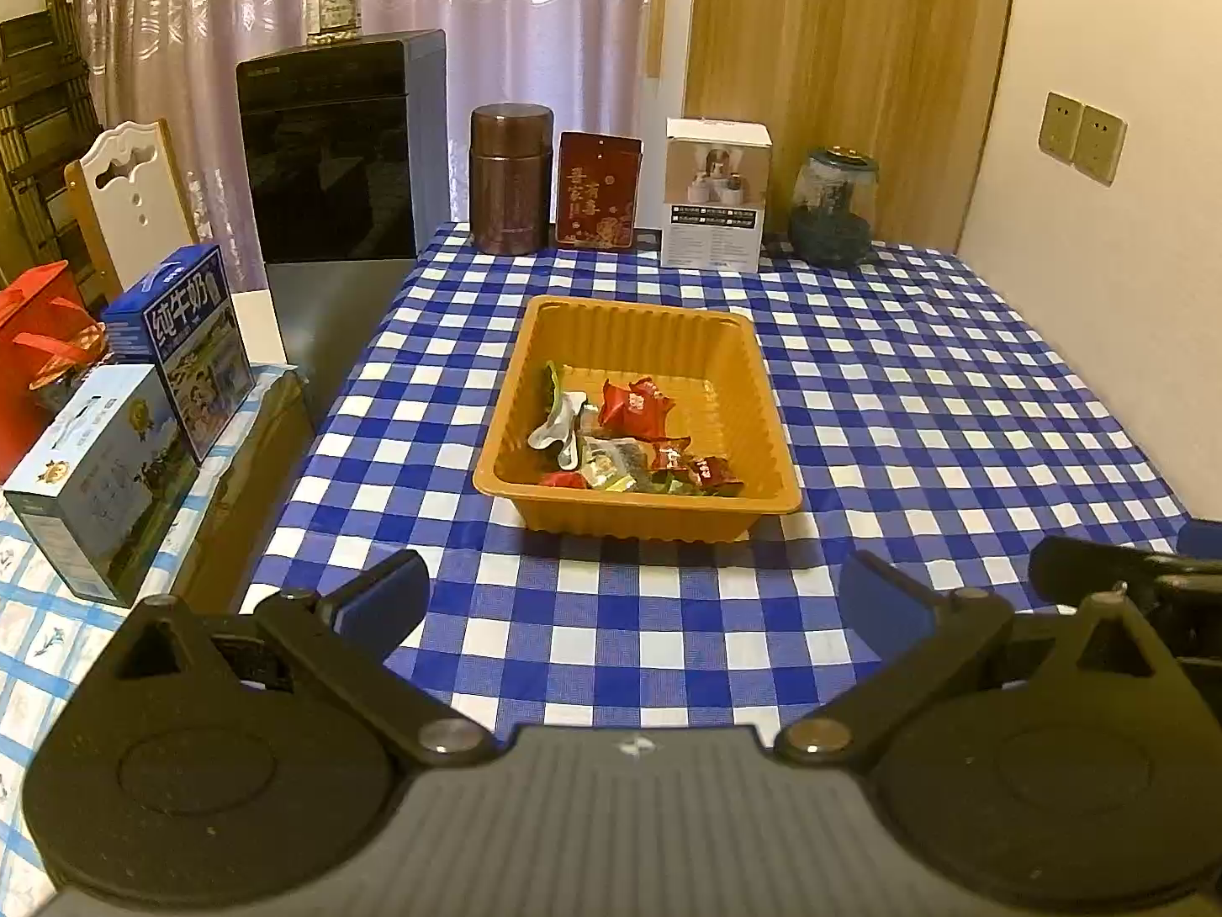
- I'd like to know the width of the white box at [715, 161].
- ~0.132 m
- dist the orange tray at [705, 358] to the brown canister at [509, 134]?
- ~0.401 m
- Is the orange tray more than 0.1 m in width? Return a boolean.
- true
- From the camera's point of view, is the white box at [715, 161] or the orange tray farther away?
- the white box
